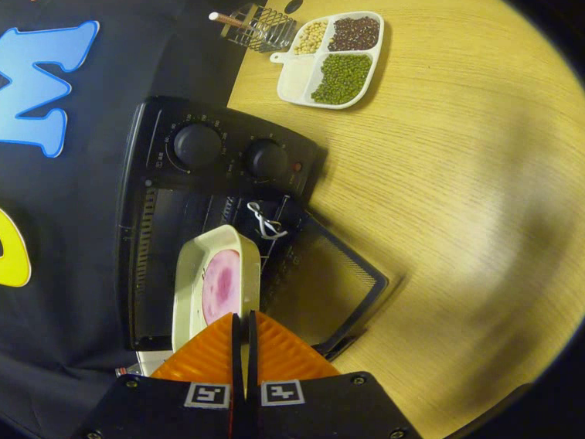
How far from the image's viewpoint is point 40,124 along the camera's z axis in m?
0.257

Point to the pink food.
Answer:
(221, 286)

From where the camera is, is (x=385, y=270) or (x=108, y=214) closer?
(x=385, y=270)

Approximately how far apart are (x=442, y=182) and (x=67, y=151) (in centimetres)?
59.9

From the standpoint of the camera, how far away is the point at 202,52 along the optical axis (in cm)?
36.7

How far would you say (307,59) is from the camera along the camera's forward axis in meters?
0.251

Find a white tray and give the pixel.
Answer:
(192,277)

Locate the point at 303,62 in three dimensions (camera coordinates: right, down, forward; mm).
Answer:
(26, -222, 256)

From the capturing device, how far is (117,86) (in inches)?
12.48

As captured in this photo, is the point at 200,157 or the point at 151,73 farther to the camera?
the point at 151,73

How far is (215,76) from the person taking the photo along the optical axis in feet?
1.346

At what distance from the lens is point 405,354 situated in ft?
0.556

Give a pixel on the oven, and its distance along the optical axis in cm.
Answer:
(215,161), 18.6 cm

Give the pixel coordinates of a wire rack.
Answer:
[254, 28]

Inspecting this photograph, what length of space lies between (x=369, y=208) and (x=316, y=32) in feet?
0.843

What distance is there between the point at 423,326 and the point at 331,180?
0.182 metres

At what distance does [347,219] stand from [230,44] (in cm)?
46.4

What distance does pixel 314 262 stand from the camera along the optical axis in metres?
0.212

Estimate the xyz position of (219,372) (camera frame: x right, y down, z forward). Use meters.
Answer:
(-0.025, 0.069, 0.077)

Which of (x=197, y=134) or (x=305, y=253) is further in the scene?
(x=305, y=253)

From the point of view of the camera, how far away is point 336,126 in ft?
0.808
